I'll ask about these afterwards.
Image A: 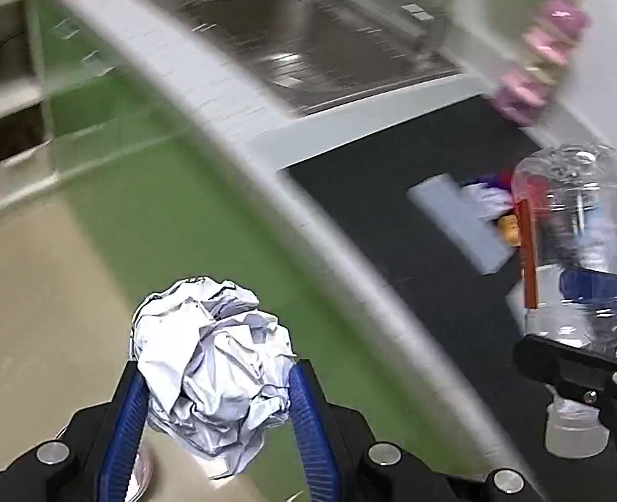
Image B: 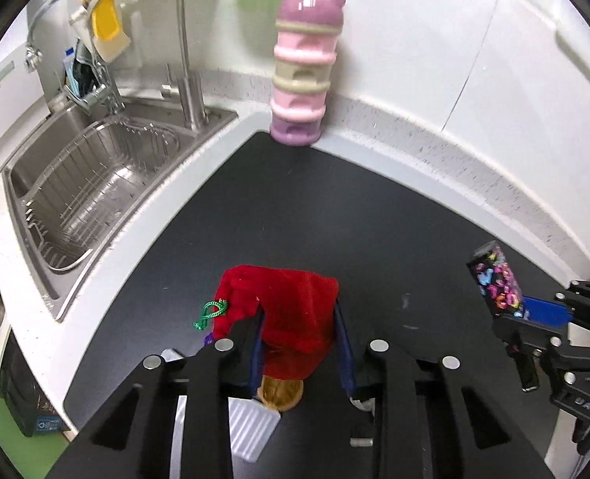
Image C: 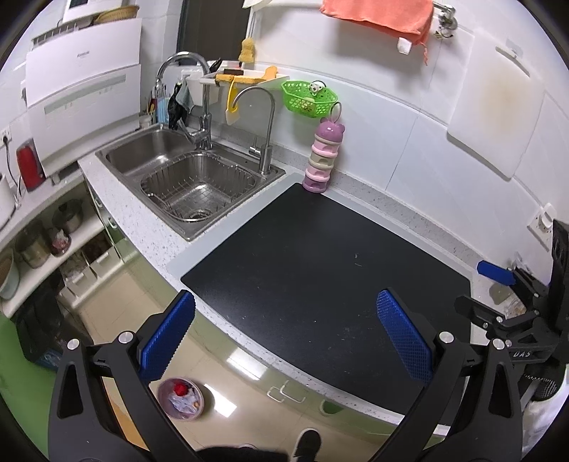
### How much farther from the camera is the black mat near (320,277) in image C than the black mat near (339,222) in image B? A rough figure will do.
178 mm.

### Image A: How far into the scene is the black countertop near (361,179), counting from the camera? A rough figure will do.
Around 400 mm.

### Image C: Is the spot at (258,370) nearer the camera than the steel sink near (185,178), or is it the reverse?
The steel sink near (185,178).

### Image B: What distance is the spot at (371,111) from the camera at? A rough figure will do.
Around 307 mm.

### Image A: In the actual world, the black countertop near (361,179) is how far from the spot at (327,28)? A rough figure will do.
Around 394 mm.

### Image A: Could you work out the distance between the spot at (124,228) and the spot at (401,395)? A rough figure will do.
Around 662 mm.

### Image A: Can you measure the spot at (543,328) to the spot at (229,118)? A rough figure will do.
Around 341 mm.

